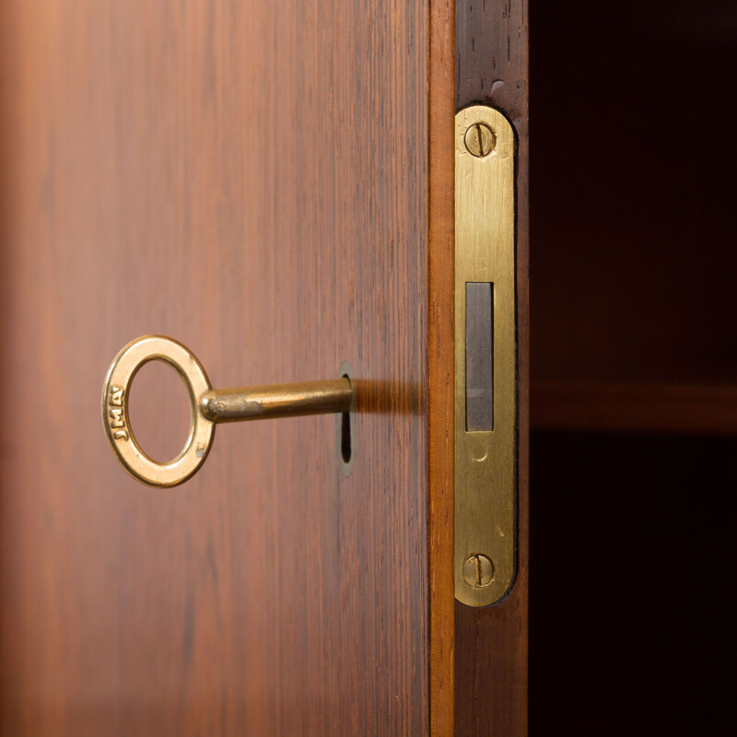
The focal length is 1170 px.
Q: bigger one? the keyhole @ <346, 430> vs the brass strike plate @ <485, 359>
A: the brass strike plate
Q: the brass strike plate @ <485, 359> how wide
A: approx. 1 cm
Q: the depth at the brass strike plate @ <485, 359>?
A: approx. 20 cm
